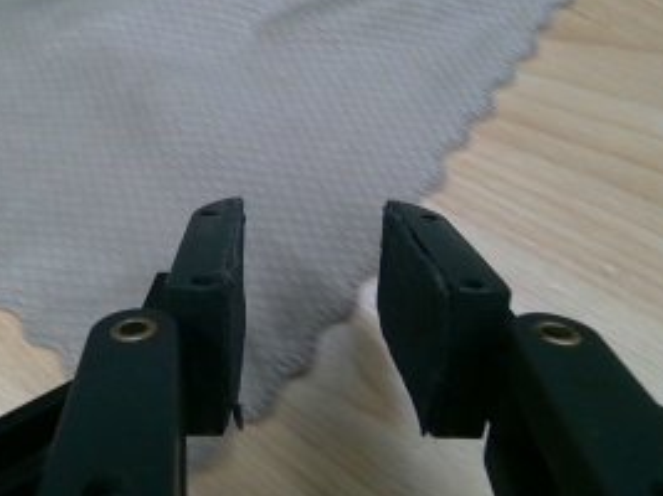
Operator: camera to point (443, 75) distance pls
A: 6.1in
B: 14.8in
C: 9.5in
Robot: A
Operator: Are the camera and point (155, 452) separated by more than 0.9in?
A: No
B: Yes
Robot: B
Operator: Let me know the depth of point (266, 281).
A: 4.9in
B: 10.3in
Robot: A
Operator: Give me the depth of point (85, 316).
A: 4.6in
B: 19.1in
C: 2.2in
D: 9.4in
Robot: A
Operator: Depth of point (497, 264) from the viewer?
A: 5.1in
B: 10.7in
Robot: A
